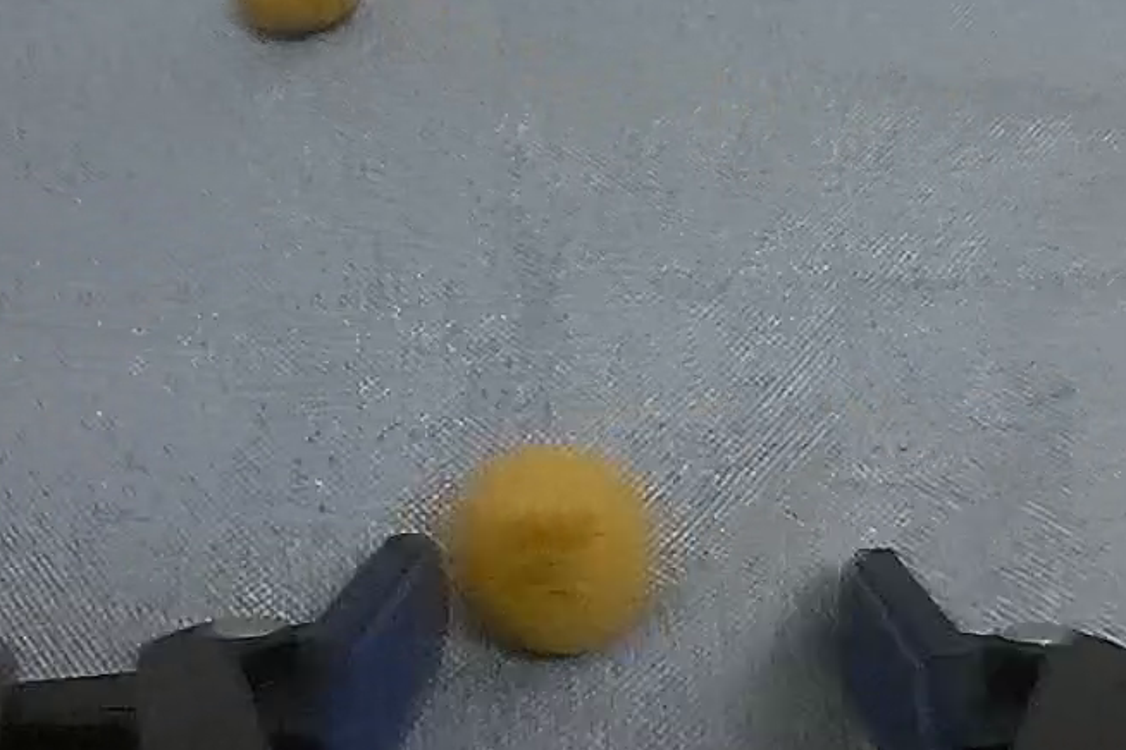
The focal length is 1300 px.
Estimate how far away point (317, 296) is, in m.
0.193
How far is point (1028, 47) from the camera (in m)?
0.248
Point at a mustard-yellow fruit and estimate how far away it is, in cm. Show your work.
Position in the image: (550, 532)
Opposite edges: (550, 446), (550, 654)
Apparent span = 654 - 446 = 208 px
Actual span ≈ 2.5 cm
Depth = focal length × actual span / apparent span = 1300 × 2.5 / 208 = 15.6 cm
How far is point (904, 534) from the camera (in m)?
0.166
